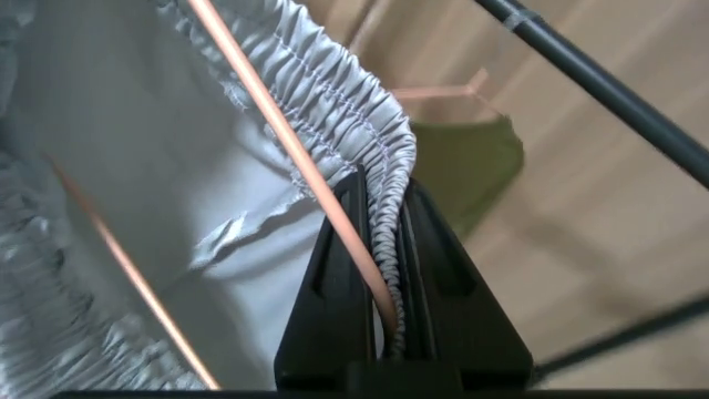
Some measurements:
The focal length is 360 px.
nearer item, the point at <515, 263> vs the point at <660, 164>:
the point at <660, 164>
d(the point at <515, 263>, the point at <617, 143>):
28.1 centimetres
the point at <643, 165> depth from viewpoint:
50.7 centimetres
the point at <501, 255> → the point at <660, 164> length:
29.2 centimetres
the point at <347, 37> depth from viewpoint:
63.8 centimetres
